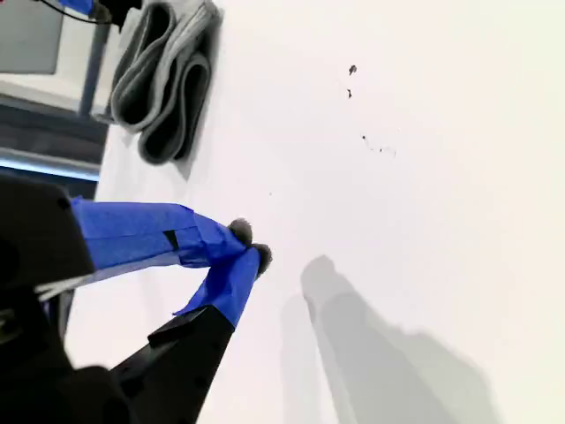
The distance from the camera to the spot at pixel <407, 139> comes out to 12.5cm.
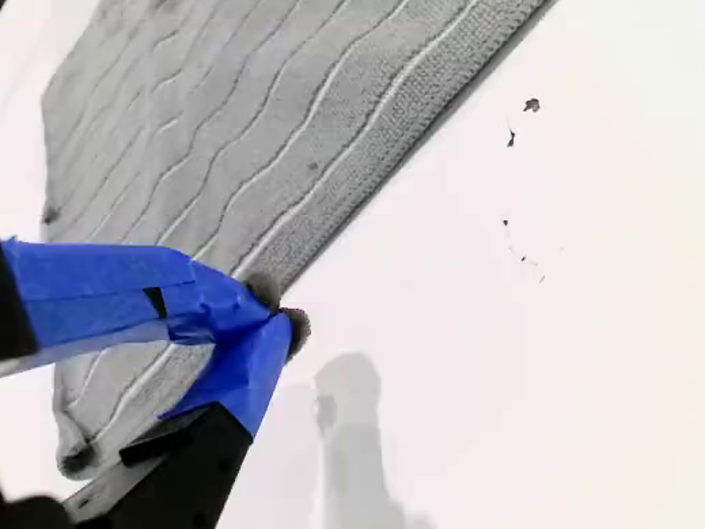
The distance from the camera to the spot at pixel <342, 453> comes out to 14.9cm.
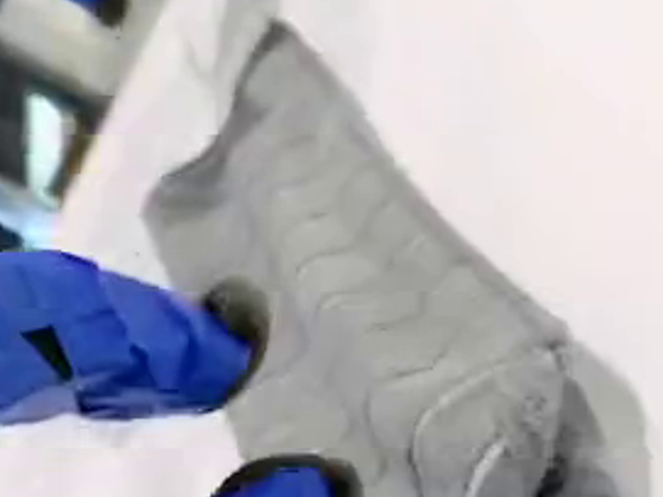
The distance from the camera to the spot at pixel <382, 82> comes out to 38.4cm.
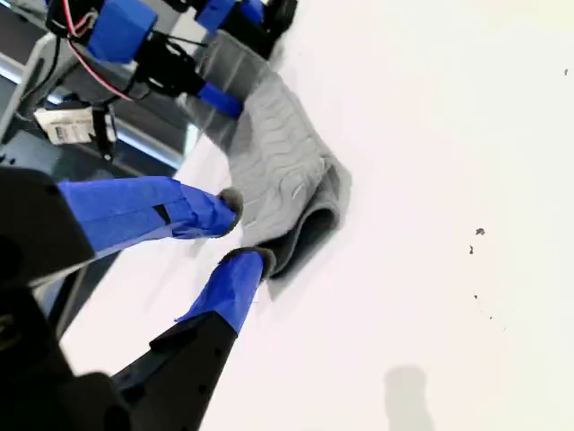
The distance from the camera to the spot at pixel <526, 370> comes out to 13.5cm.
